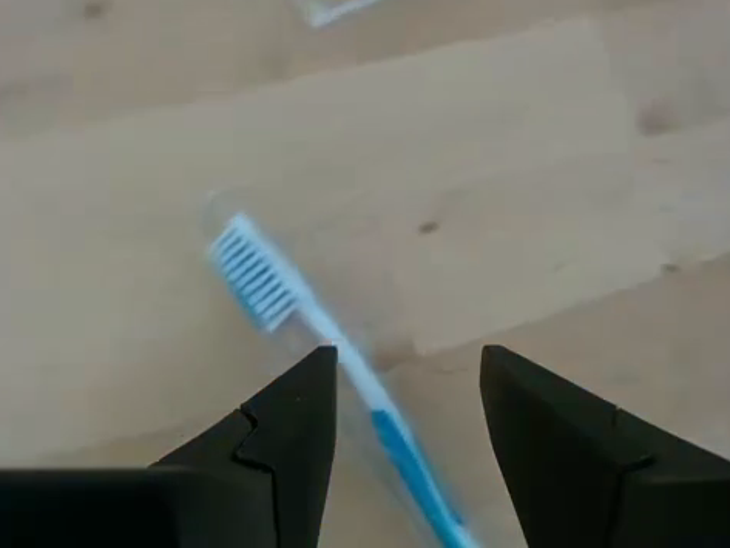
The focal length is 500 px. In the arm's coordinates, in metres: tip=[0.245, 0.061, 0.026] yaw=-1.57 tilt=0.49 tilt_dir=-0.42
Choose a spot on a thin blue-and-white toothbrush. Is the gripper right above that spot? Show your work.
Thin blue-and-white toothbrush: pixel (354, 363)
Where the gripper would land: (371, 353)
Error right in the image ≈ -0.005 m
Error up in the image ≈ -0.002 m
Image right, in the arm's axes = (cos(yaw), sin(yaw)) = (cos(-1.57), sin(-1.57)) = (0.001, -1.000)
Image up, in the arm's axes = (-sin(yaw), cos(yaw)) = (1.000, 0.001)
Move = error right · image right + error up · image up = -0.005 · (0.001, -1.000) + (-0.002) · (1.000, 0.001) = (-0.002, 0.005) m
New position = tip + move = (0.245, 0.061) + (-0.002, 0.005) = (0.243, 0.066) m
Length of the move = √((-0.002)² + 0.005²) = 0.005 m
Lined up (within 0.02 m)? 0.005 < 0.02, so yes
